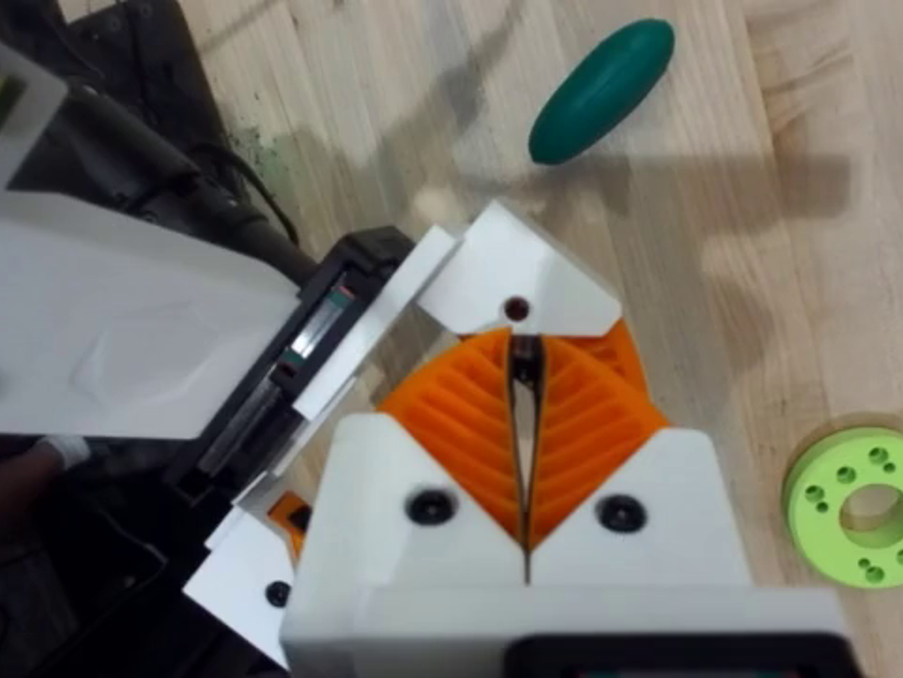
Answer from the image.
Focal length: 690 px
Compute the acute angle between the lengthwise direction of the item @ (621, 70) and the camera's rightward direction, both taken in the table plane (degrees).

46 degrees

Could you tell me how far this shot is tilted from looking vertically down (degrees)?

18 degrees

